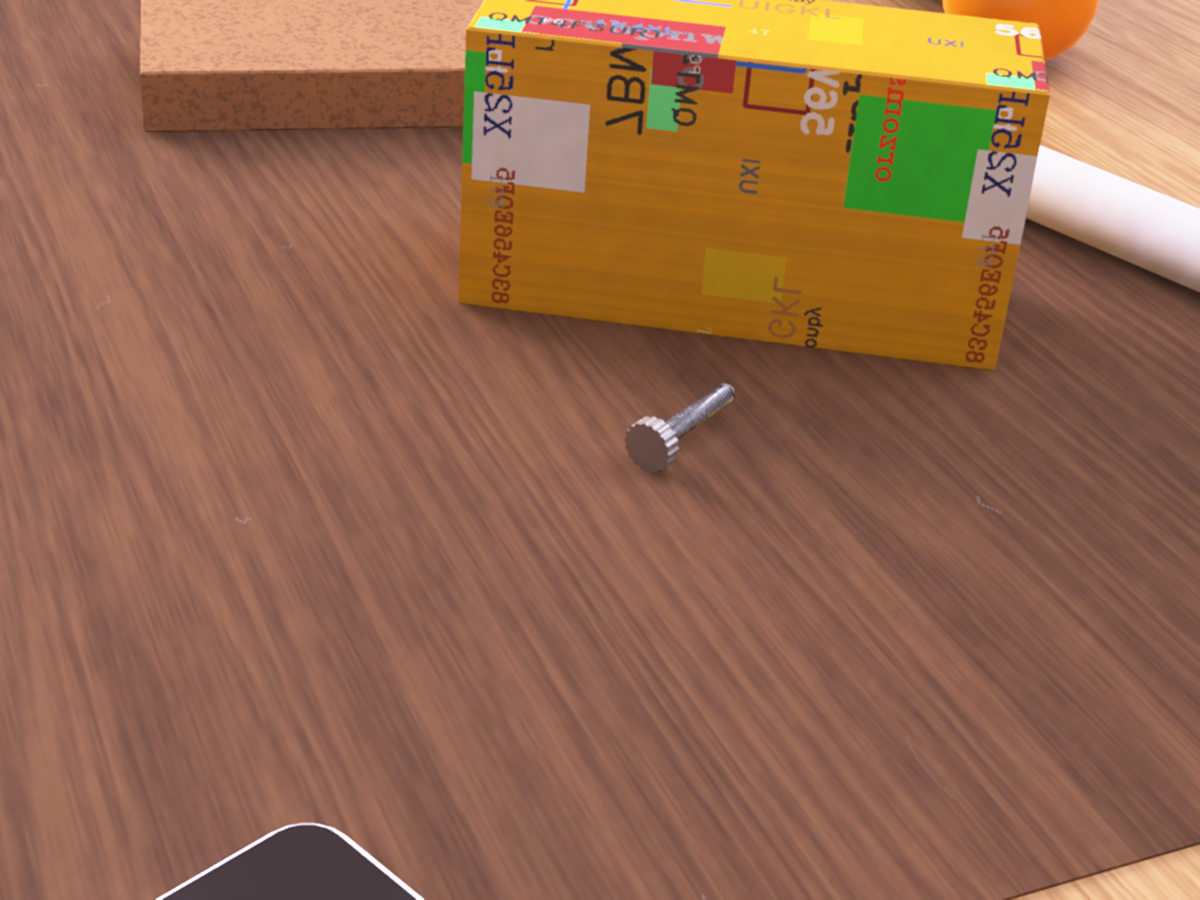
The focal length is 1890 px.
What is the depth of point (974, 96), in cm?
52.3
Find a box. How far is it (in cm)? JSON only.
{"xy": [752, 170], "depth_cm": 54.4}
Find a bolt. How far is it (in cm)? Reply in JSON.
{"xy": [662, 438], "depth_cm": 49.8}
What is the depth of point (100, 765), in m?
0.40
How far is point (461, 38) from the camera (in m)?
0.71
